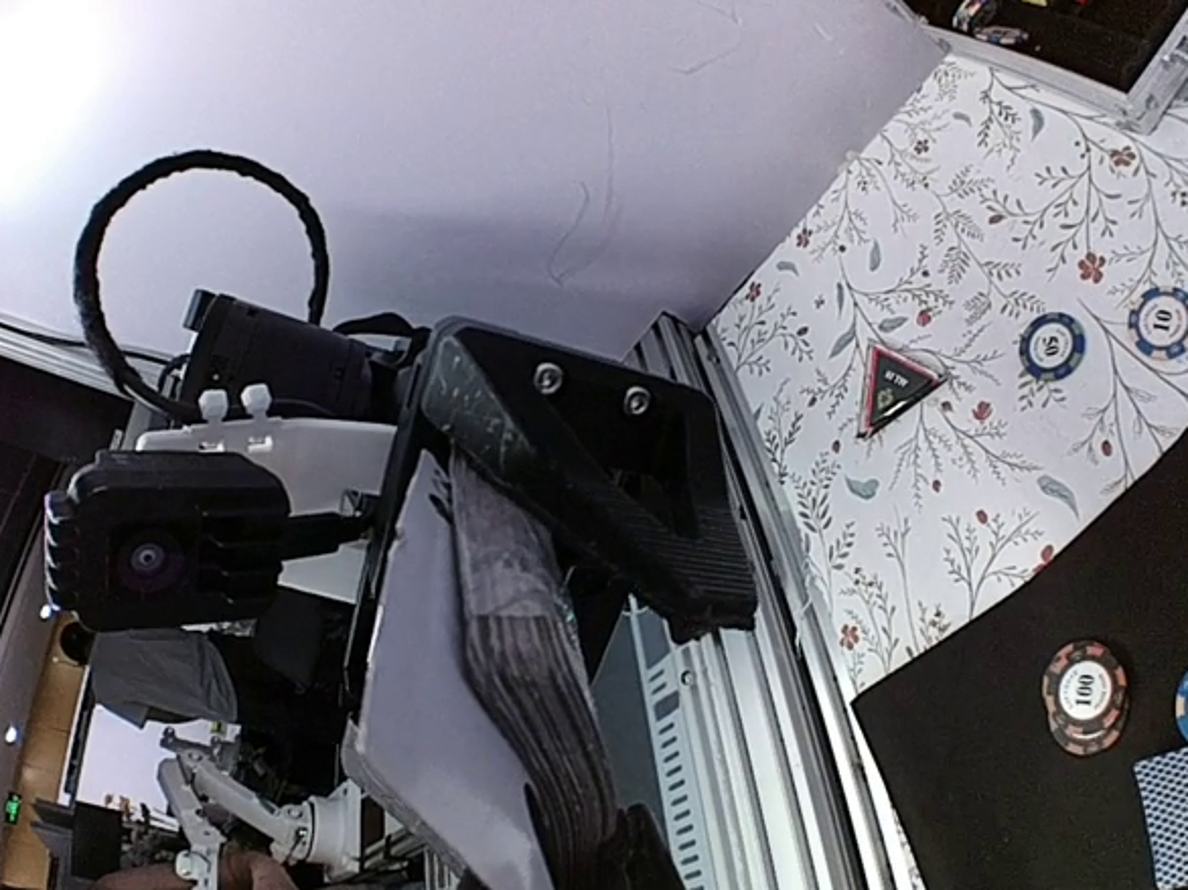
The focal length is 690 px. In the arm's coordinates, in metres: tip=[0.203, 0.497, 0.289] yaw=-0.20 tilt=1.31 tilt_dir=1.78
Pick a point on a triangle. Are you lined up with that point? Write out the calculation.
Triangle: at (899, 382)
Going straight down, the gripper lands at: (1099, 800)
Offset right in the image ≈ -0.027 m
Offset up in the image ≈ 0.263 m
Image right, in the arm's axes = (cos(yaw), sin(yaw)) = (cos(-0.20), sin(-0.20)) = (0.980, -0.199)
Image up, in the arm's axes = (-sin(yaw), cos(yaw)) = (0.199, 0.980)
Move = offset right × image right + offset up × image up = -0.027 × (0.980, -0.199) + 0.263 × (0.199, 0.980) = (0.026, 0.263) m
Goal = tip + move = (0.203, 0.497) + (0.026, 0.263) = (0.229, 0.760) m
Length of the move = √(0.026² + 0.263²) = 0.264 m
Lined up (within 0.02 m)? 0.264 ≥ 0.02, so no
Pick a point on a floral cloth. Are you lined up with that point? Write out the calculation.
Floral cloth: at (998, 205)
Going straight down, the gripper lands at: (1099, 800)
Offset right in the image ≈ 0.091 m (as if seen from straight overhead; perspective puts the point's pixel left of the landing spot)
Offset up in the image ≈ 0.326 m
Image right, in the arm's axes = (cos(yaw), sin(yaw)) = (cos(-0.20), sin(-0.20)) = (0.980, -0.199)
Image up, in the arm's axes = (-sin(yaw), cos(yaw)) = (0.199, 0.980)
Move = offset right × image right + offset up × image up = 0.091 × (0.980, -0.199) + 0.326 × (0.199, 0.980) = (0.154, 0.301) m
Goal = tip + move = (0.203, 0.497) + (0.154, 0.301) = (0.357, 0.798) m
Length of the move = √(0.154² + 0.301²) = 0.338 m
Lined up (within 0.02 m)? 0.338 ≥ 0.02, so no
